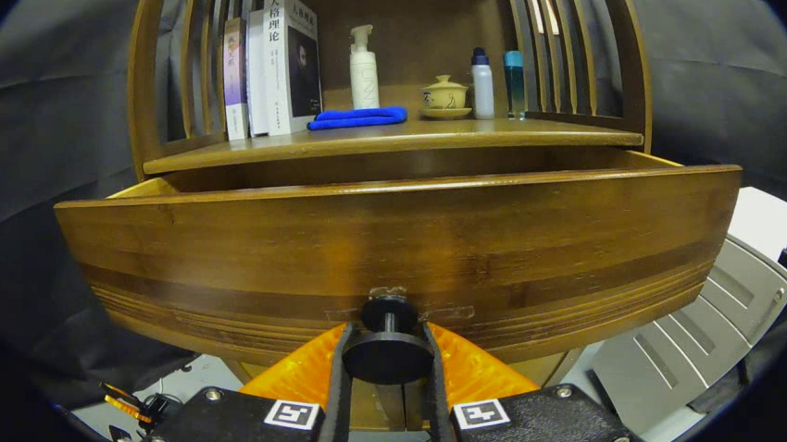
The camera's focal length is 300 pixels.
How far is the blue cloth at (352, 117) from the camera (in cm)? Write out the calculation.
True span ~ 13.9 cm
Edges: (310, 121), (407, 114)
Span in the image = sqrt((407 - 310)**2 + (121 - 114)**2) = 97 px
Depth = focal length * true span / span in the image = 300 * 13.9 / 97 = 43.0 cm
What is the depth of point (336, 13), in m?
0.481
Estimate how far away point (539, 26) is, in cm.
38.0
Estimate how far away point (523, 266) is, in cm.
12.6
